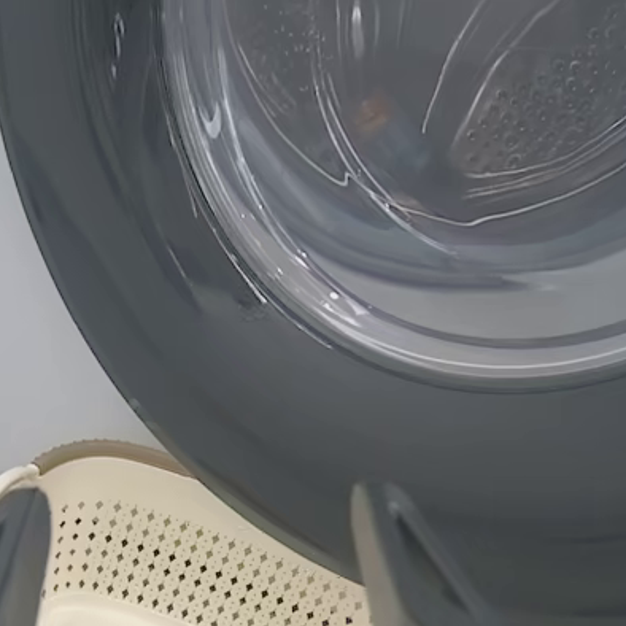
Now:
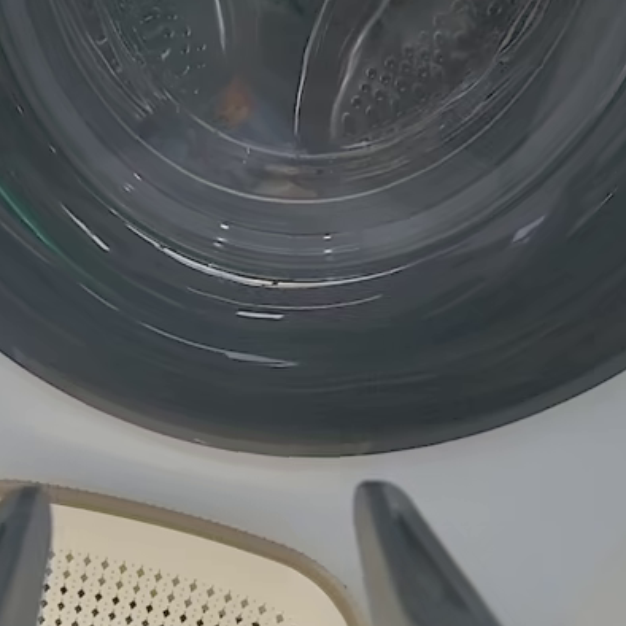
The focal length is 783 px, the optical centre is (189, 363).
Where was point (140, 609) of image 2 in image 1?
[224, 575]
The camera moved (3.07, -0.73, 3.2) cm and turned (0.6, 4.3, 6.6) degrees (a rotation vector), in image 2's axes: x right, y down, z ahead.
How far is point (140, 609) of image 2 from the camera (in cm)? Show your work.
Match in image 1: (224, 575)
Lens distortion: small
With the camera's turn undone = (224, 575) rotated by (-0.6, -4.3, -6.6) degrees = (190, 581)
Shift in x = 190 − 140 = 50 px
Pixels from centre = 190 − 189 = 1 px
Depth = (focal length × move right − pixels from centre × move ahead) / shift = (783 × 3.07 − 1 × 3.2) / 50 = (2403.81 − 3.2) / 50 = 2400.61 / 50 = 48.0 cm
